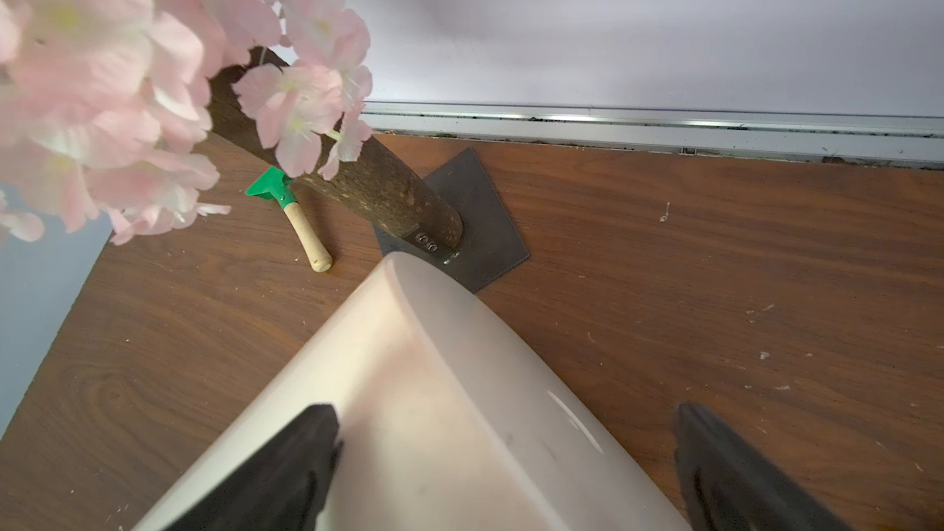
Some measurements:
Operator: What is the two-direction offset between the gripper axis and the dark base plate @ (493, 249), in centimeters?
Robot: right by 0.3 centimetres; down by 10.4 centimetres
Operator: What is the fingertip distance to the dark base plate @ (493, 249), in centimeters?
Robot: 27.8 centimetres
